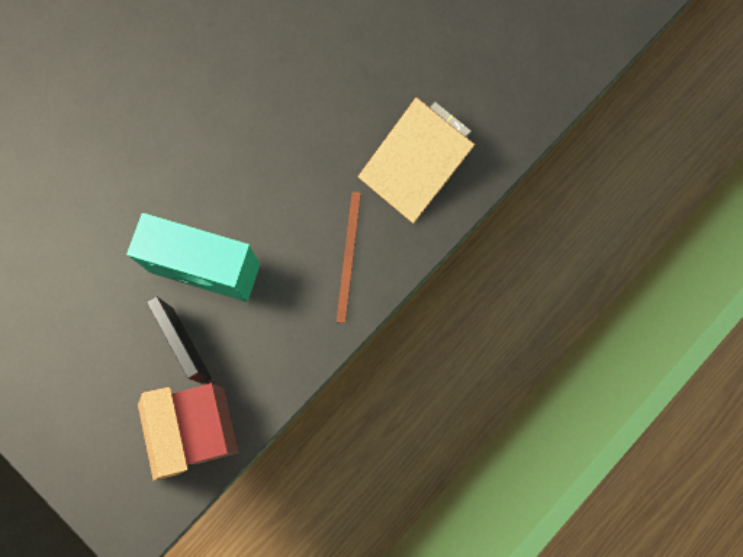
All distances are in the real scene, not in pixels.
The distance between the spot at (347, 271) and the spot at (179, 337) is 244 mm.
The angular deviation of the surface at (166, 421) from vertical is 71°.
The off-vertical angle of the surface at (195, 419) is 90°.
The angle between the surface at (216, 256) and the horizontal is 0°.
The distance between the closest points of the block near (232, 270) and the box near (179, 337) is 36 mm.
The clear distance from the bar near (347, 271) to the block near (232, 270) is 113 mm.
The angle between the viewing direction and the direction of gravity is 12°.
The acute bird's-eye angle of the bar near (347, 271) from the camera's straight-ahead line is 6°.
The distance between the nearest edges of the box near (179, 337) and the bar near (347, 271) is 182 mm.
